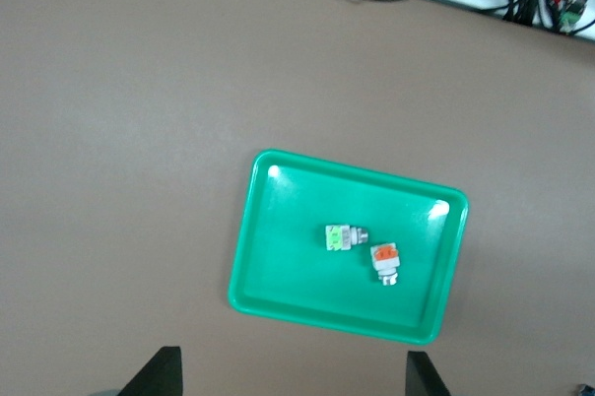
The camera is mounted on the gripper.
Query: For the gripper to line up with the green-capped button @ (341, 237), what vertical move in the end effector's frame is needed? Answer in metres.
Result: Up by 0.012m.
Query: how far ahead along the gripper direction is the green tray @ (265, 274)
Answer in metres.
Result: 0.437m.
Query: Give the horizontal offset in the image from the fingertips to the green-capped button @ (341, 237). Answer in metres.
Result: Right by 0.044m.
Query: How far do the fingertips need to slide left or right to match up with the green tray @ (265, 274)? Answer in metres.
Result: Left by 0.074m.
Query: How much more forward travel do the fingers need to be level with the green-capped button @ (341, 237)? Answer in metres.
Result: 0.415m.
